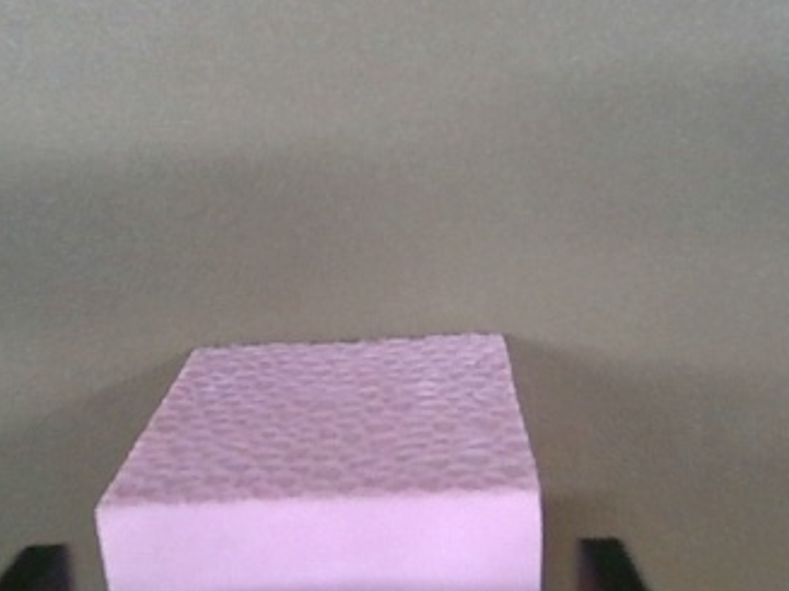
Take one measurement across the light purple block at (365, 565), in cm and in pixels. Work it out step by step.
True size ≈ 5.5 cm
Edges: (104, 565), (539, 565)
Size in the image = 539 - 104 = 435 px
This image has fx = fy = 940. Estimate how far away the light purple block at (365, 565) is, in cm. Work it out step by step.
Depth = focal length × true size / size in the image = 940 × 5.5 / 435 = 11.9 cm
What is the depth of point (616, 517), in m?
0.186
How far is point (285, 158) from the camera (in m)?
0.173
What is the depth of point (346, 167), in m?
0.173
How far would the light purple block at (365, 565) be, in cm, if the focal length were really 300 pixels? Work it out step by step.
Depth = focal length × true size / size in the image = 300 × 5.5 / 435 = 3.8 cm
